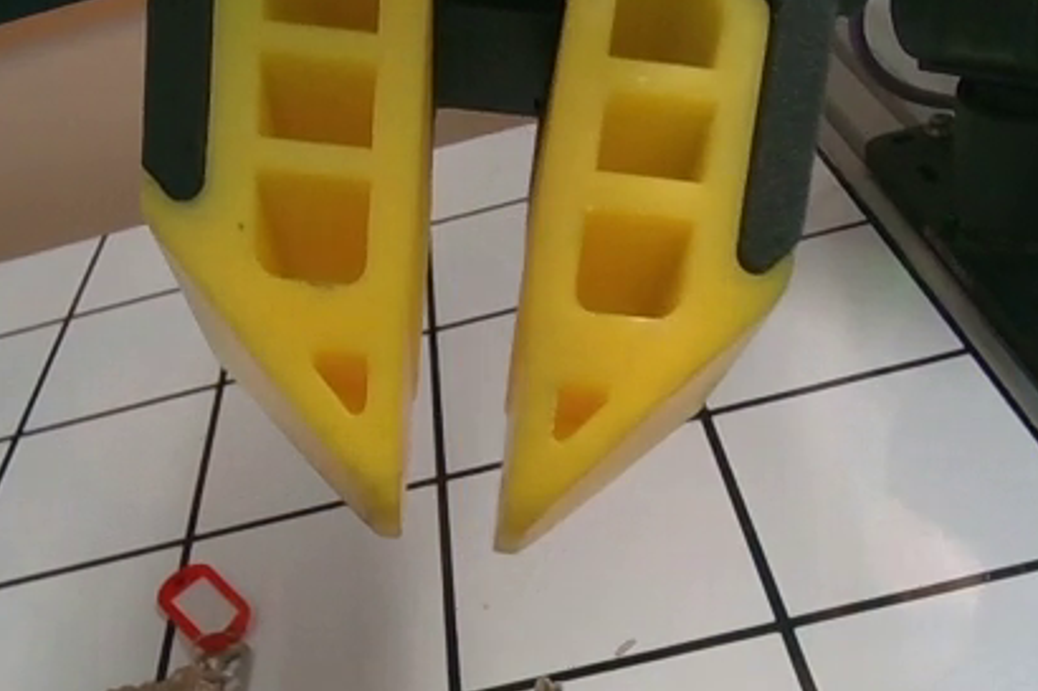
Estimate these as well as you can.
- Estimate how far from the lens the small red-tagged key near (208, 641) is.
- 33.5 cm
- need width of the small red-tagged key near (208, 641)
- 2.2 cm
